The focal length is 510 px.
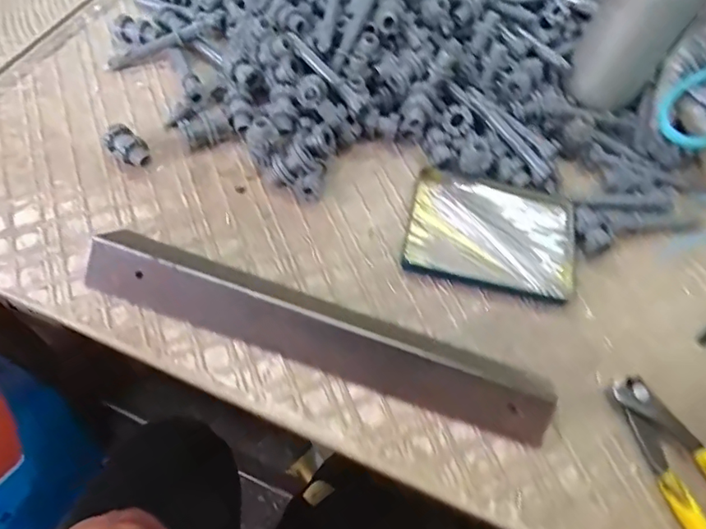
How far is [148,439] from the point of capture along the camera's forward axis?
0.654m

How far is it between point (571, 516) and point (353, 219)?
0.802 feet

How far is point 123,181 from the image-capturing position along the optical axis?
0.399 m

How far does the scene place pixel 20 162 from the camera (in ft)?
1.316

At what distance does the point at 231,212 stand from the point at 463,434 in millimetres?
231

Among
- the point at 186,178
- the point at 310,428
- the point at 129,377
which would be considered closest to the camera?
the point at 310,428

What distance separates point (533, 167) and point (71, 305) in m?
0.356

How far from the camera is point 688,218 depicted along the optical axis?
16.49 inches

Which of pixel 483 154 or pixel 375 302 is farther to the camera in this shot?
pixel 483 154

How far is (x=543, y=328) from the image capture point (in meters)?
0.366

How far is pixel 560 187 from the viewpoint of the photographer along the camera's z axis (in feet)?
1.421

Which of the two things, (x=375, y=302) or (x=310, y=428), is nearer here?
(x=310, y=428)

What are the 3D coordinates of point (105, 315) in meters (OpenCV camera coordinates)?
(-0.168, 0.035, 0.347)

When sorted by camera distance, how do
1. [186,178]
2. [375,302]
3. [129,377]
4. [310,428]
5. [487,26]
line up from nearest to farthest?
[310,428] → [375,302] → [186,178] → [487,26] → [129,377]

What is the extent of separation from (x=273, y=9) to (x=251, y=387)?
1.140ft

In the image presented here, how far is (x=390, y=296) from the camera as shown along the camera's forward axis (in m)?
0.365

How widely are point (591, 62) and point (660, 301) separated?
0.215 meters

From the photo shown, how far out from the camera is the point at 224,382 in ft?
1.075

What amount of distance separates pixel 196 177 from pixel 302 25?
166 mm

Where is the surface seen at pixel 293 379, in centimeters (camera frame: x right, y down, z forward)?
(-3.9, 7.5, 33.1)

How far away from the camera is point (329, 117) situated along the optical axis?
422 mm

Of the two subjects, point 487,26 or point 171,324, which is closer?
point 171,324

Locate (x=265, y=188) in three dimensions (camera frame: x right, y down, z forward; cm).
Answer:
(-7.0, -6.0, 40.5)
